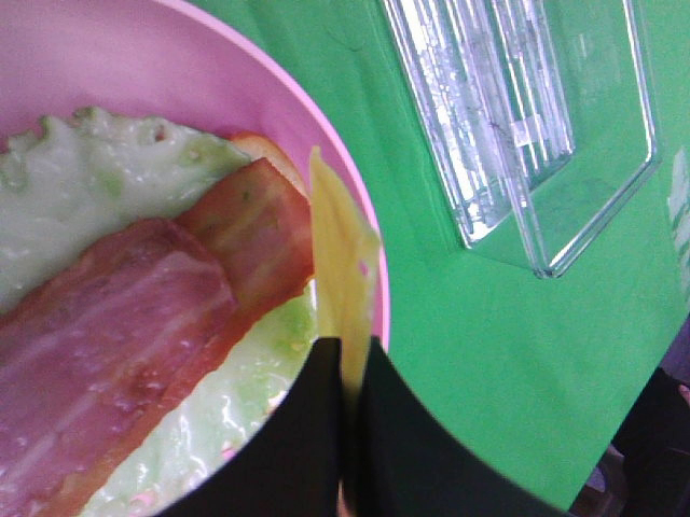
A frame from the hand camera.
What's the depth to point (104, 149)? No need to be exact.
~14 cm.
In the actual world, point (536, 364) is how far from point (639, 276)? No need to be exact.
~14 cm.
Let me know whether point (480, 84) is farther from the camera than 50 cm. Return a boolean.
False
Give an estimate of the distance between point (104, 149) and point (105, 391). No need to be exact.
~6 cm.
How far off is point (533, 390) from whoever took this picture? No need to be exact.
~33 cm.
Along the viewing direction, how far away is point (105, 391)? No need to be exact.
~14 cm.
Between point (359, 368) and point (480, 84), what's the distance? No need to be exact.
~16 cm.
